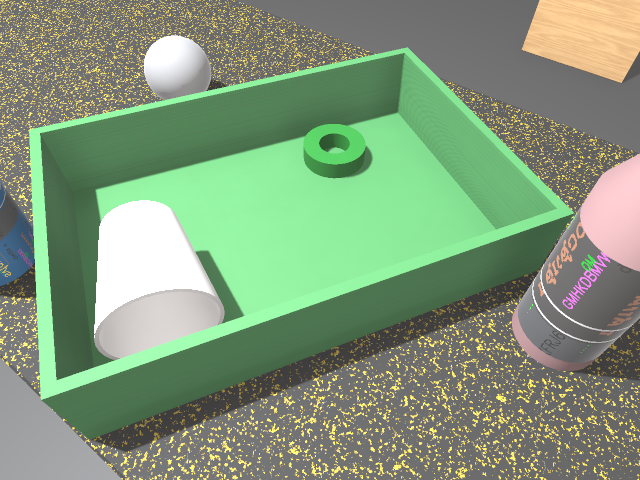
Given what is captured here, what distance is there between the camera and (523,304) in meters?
0.364

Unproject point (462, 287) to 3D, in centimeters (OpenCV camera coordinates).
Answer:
(11.5, 3.8, 38.2)

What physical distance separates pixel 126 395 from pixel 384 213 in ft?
0.891

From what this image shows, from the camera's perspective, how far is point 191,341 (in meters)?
0.291

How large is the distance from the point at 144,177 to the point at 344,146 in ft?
0.691

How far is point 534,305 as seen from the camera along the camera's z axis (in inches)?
13.54

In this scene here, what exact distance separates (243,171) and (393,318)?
0.735 ft

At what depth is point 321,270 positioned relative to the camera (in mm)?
413

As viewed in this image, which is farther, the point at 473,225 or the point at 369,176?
the point at 369,176

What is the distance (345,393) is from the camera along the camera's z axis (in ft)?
1.140

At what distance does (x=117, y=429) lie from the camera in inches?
12.99

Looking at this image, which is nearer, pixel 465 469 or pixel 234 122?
pixel 465 469

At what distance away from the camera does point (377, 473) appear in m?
0.314

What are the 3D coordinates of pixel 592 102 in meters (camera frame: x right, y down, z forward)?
(0.960, -0.485, 1.668)

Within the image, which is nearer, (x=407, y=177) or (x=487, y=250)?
(x=487, y=250)

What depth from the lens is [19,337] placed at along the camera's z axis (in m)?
0.373

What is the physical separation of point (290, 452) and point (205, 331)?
10.5cm
